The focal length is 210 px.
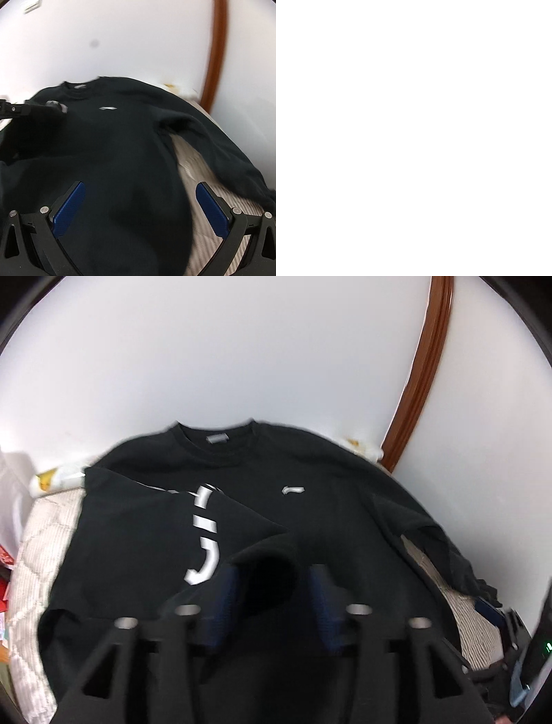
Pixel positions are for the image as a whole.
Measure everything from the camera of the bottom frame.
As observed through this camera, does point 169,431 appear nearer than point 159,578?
No

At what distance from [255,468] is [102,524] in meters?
0.258

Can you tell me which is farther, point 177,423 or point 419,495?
point 419,495

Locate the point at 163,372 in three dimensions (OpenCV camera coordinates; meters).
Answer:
(-0.187, -0.246, 0.277)

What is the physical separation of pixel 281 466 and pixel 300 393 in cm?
18.2

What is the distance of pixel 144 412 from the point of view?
0.310 meters

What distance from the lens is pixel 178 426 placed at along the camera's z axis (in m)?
0.336

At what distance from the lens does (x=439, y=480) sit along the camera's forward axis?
468 millimetres

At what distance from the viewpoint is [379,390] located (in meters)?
0.440

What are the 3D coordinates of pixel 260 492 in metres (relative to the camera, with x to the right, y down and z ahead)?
(-0.013, -0.030, 0.317)

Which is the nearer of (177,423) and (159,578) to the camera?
(159,578)

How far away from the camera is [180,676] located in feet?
0.125

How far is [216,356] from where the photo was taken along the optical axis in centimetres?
29.3

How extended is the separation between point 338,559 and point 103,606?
0.881 ft

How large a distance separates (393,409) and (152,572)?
68.8cm

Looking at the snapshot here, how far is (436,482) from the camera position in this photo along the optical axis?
47.7 cm

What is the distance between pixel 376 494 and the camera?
1.096 ft
